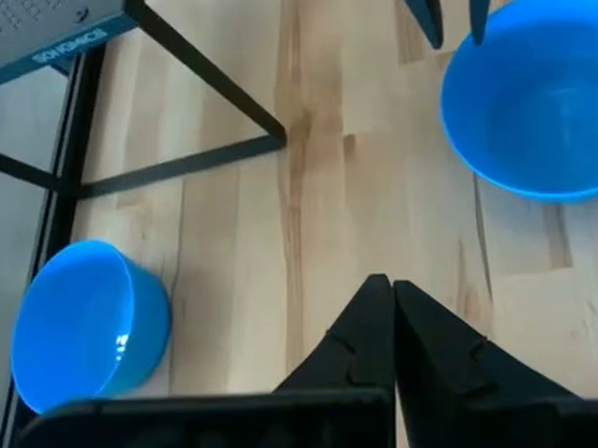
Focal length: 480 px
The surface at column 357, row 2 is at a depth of 361 millimetres.
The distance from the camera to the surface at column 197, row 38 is 444 millimetres.
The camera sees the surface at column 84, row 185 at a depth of 459 millimetres.
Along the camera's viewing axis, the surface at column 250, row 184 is 363 millimetres out.
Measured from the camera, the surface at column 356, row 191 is 315 millimetres away.
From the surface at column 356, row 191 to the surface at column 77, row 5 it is 186 millimetres.
